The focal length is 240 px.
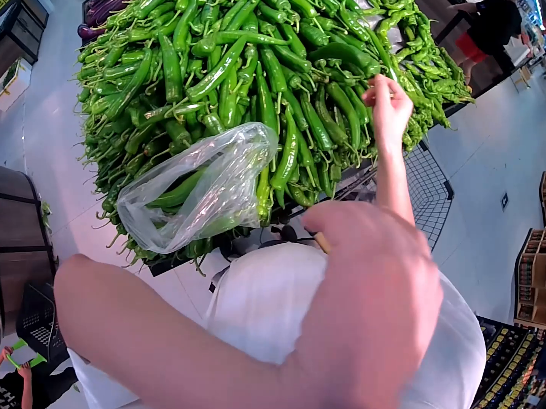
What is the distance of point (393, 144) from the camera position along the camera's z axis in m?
0.333

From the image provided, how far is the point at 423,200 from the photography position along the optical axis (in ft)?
3.831

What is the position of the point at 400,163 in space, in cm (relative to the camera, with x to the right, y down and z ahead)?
(21.6, -6.6, 34.8)

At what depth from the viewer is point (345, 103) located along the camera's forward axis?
0.505 m

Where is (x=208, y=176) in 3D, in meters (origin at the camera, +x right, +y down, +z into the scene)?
(-0.104, -0.045, 0.365)

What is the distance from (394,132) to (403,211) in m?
0.141

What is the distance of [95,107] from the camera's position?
16.25 inches

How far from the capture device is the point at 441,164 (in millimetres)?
1741

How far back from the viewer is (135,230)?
27.5 centimetres

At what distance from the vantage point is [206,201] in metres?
0.323

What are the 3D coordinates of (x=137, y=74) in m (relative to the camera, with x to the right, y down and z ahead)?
(-0.267, -0.263, 0.360)

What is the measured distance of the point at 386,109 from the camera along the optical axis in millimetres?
309

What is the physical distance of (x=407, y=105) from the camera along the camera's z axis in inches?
12.12

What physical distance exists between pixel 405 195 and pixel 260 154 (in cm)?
26.3
